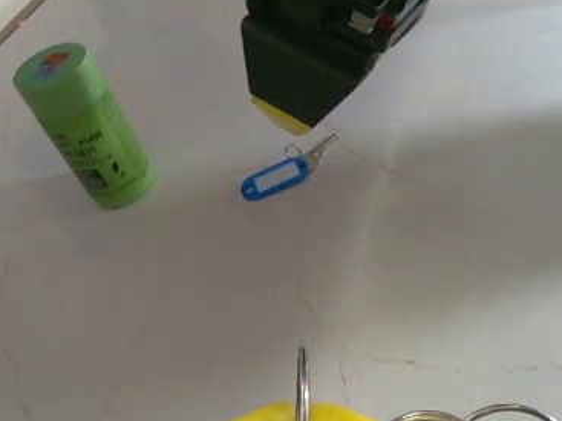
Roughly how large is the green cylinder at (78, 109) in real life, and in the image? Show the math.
True size ≈ 11.5 cm
Edges: (40, 50), (137, 199)
Size in the image = √((137 - 40)² + (199 - 50)²) = 178 px
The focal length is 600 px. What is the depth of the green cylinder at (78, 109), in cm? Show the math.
Depth = focal length · true size / size in the image = 600 · 11.5 / 178 = 38.8 cm
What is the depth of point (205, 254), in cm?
37.9
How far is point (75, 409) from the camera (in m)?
0.325
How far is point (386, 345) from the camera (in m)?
0.307
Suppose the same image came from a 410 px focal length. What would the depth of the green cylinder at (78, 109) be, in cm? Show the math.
Depth = focal length · true size / size in the image = 410 · 11.5 / 178 = 26.5 cm
